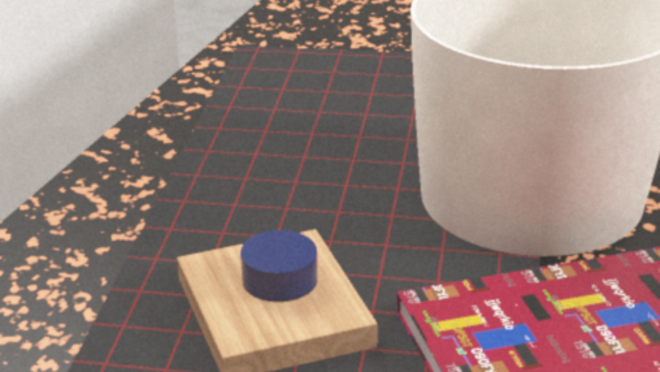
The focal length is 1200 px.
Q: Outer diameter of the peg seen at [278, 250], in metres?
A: 0.045
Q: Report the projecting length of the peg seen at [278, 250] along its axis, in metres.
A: 0.020
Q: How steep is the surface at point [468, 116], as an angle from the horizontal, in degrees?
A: 86
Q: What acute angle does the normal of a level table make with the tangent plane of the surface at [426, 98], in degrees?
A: 5
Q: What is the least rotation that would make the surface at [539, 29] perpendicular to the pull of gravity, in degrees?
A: 85
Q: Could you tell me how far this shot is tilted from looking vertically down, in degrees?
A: 59
